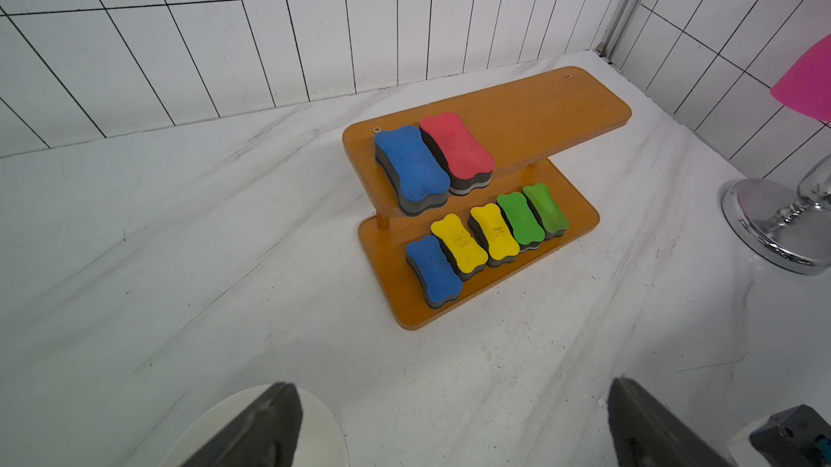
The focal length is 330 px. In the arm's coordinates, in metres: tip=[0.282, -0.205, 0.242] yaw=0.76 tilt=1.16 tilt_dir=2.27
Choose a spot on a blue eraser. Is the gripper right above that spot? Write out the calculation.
Blue eraser: at (412, 162)
Spot straight below the gripper: (403, 461)
Error right in the image ~ -0.014 m, ignoring height (the point only appears right of the landing spot because of the viewpoint)
Error up in the image ~ 0.153 m
Image right, in the arm's axes = (cos(yaw), sin(yaw)) = (cos(0.76), sin(0.76)) = (0.725, 0.689)
Image up, in the arm's axes = (-sin(yaw), cos(yaw)) = (-0.689, 0.725)
Move = error right * image right + error up * image up = -0.014 * (0.725, 0.689) + 0.153 * (-0.689, 0.725) = (-0.116, 0.101) m
Goal = tip + move = (0.282, -0.205) + (-0.116, 0.101) = (0.166, -0.104) m
Length of the move = sqrt((-0.116)**2 + 0.101**2) = 0.154 m
Lined up (within 0.02 m)? 0.154 >= 0.02, so no
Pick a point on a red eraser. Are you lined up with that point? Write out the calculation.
Red eraser: at (458, 144)
Spot straight below the gripper: (403, 461)
Error right in the image ~ 0.020 m
Error up in the image ~ 0.175 m
Image right, in the arm's axes = (cos(yaw), sin(yaw)) = (cos(0.76), sin(0.76)) = (0.725, 0.689)
Image up, in the arm's axes = (-sin(yaw), cos(yaw)) = (-0.689, 0.725)
Move = error right * image right + error up * image up = 0.020 * (0.725, 0.689) + 0.175 * (-0.689, 0.725) = (-0.106, 0.141) m
Goal = tip + move = (0.282, -0.205) + (-0.106, 0.141) = (0.176, -0.064) m
Length of the move = sqrt((-0.106)**2 + 0.141**2) = 0.176 m
Lined up (within 0.02 m)? 0.176 >= 0.02, so no
